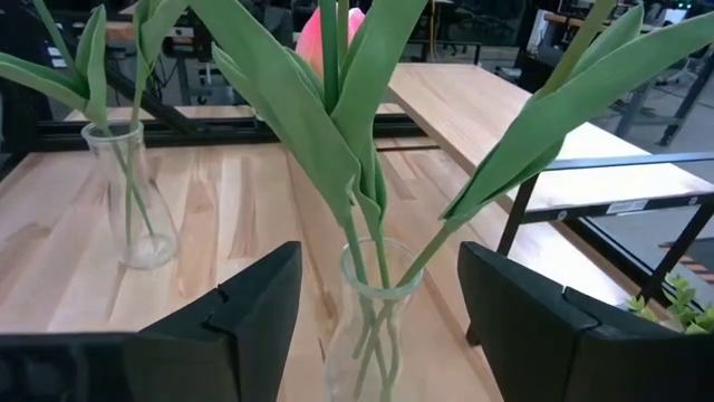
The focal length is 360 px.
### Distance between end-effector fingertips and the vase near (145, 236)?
35 cm.

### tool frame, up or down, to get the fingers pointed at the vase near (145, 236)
Down.

